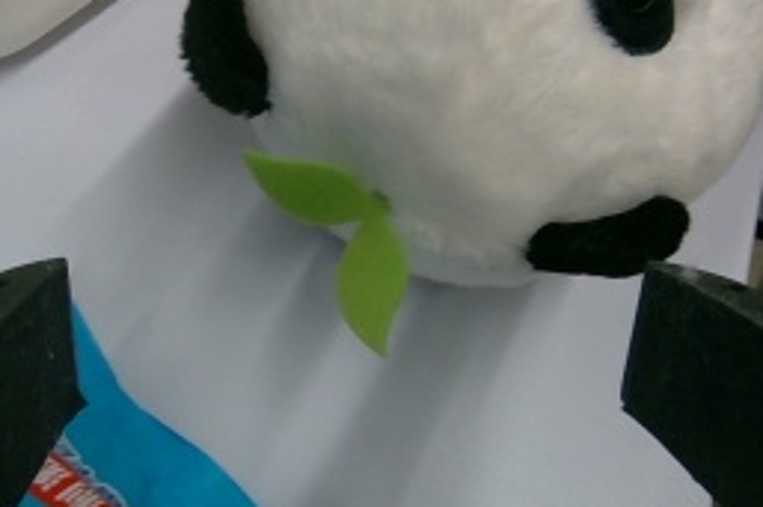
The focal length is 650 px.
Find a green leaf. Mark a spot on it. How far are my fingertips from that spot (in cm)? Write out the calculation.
Where the fingertips would meet: at (348, 288), depth ≈ 11.4 cm
Green leaf: at (369, 268), depth ≈ 15.1 cm
Forward = object depth − fingertip depth = 15.1 − 11.4 = 3.7 cm
Right of the fingertips ≈ 0.8 cm
Down from the fingertips ≈ -0.2 cm
Straight-line distance = √(forward² + right² + down²) = √(3.7² + 0.8² + (-0.2)²) = 3.8 cm
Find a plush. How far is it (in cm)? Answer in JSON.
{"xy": [488, 51], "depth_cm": 12.9}
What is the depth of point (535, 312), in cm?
20.5
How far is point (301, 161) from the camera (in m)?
0.153
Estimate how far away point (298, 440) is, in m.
0.178
